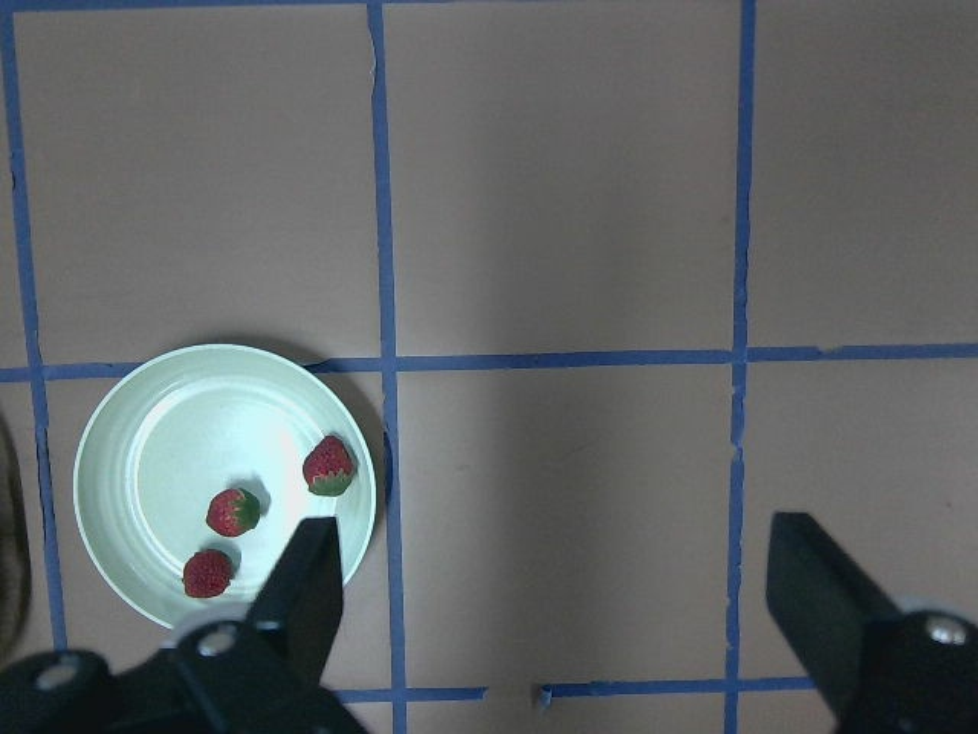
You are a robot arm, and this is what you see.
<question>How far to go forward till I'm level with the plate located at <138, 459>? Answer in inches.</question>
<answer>Roughly 11.8 in.</answer>
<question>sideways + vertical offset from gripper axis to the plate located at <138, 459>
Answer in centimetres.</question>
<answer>Left by 26.1 cm; down by 9.0 cm.</answer>
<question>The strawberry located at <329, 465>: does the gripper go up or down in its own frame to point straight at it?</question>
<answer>Down.</answer>
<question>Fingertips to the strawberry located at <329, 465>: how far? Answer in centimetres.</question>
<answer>Roughly 32.1 cm.</answer>
